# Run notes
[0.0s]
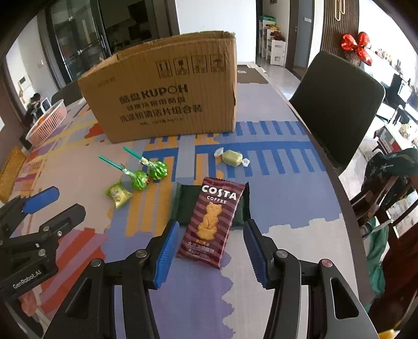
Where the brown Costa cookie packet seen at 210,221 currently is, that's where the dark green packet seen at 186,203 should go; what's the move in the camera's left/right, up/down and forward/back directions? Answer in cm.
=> Right: 2.8 cm, down: 1.4 cm and back: 2.4 cm
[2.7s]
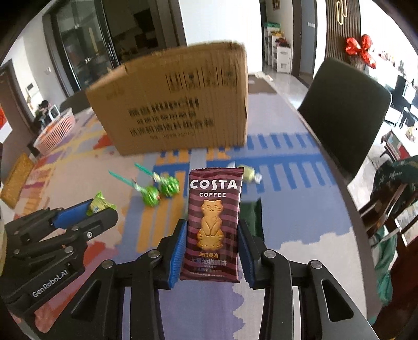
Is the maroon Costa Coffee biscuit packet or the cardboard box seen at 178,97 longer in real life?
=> The cardboard box
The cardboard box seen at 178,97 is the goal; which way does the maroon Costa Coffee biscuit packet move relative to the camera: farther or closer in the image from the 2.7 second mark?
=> Farther
